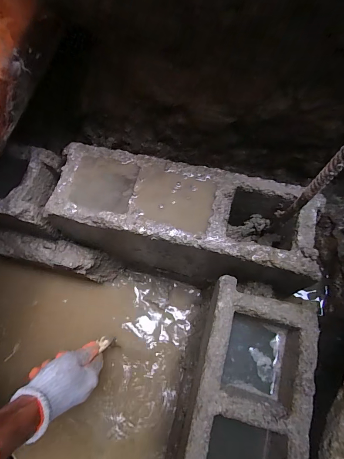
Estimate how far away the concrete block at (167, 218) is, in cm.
49.3
